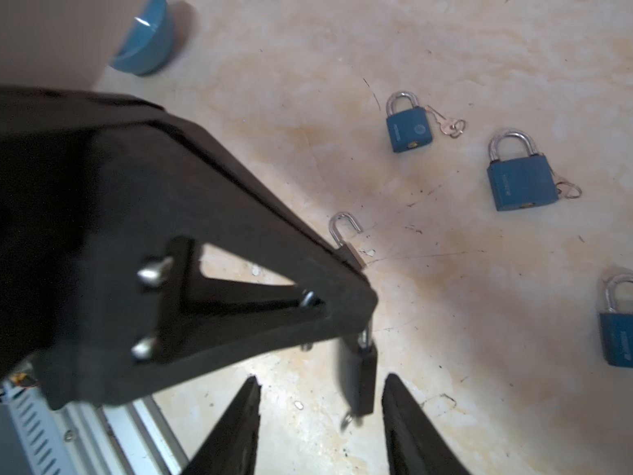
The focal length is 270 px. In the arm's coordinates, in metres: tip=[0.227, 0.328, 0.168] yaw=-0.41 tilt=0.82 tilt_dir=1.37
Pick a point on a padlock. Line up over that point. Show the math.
Padlock: at (521, 177)
Spot straight below the gripper: (355, 360)
Offset right in the image ≈ 0.150 m
Offset up in the image ≈ 0.137 m
Image right, in the arm's axes = (cos(yaw), sin(yaw)) = (cos(-0.41), sin(-0.41)) = (0.917, -0.399)
Image up, in the arm's axes = (-sin(yaw), cos(yaw)) = (0.399, 0.917)
Move = offset right × image right + offset up × image up = 0.150 × (0.917, -0.399) + 0.137 × (0.399, 0.917) = (0.192, 0.066) m
Target = tip + move = (0.227, 0.328) + (0.192, 0.066) = (0.419, 0.394) m
Length of the move = √(0.192² + 0.066²) = 0.203 m
Lined up before moving (within 0.02 m)? 0.203 ≥ 0.02, so no
